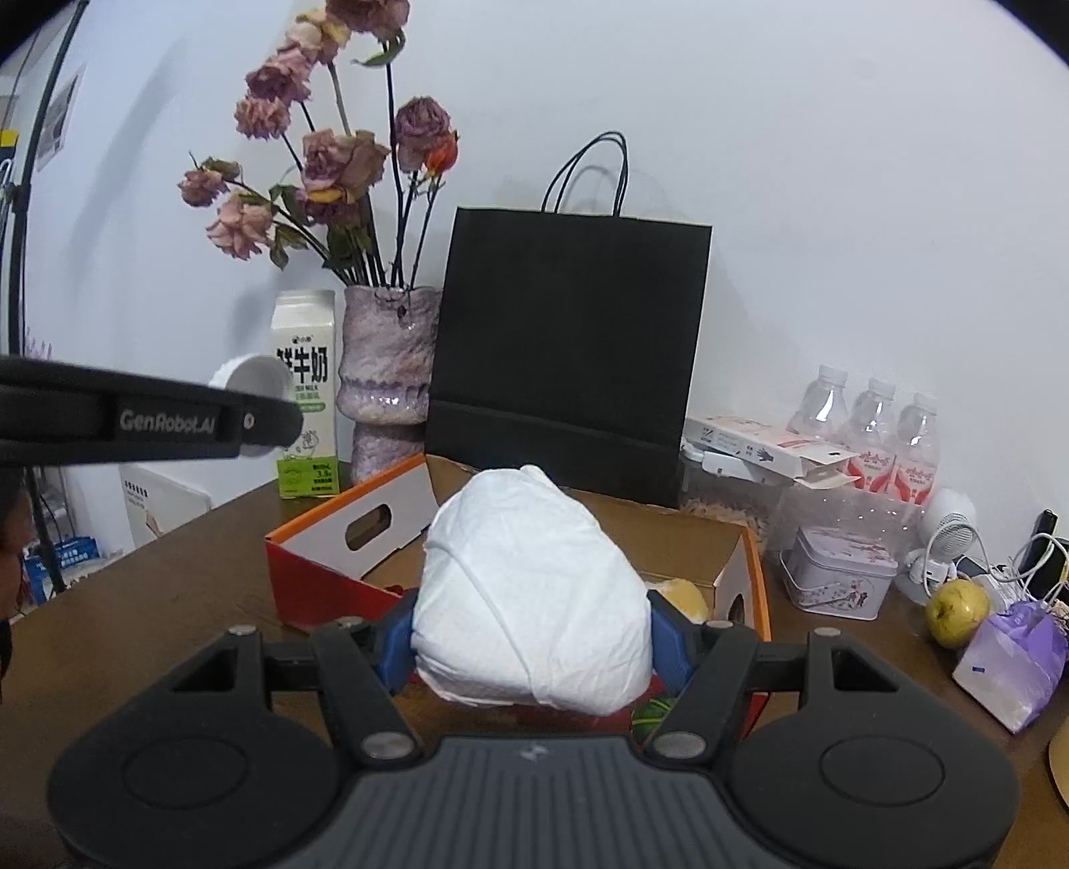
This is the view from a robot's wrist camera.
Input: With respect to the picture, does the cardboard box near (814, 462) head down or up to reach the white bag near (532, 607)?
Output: down
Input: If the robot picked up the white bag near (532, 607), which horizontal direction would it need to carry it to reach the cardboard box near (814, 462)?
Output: right
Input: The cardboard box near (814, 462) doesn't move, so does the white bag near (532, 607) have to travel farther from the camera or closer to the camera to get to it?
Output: farther
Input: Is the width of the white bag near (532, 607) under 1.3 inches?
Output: no
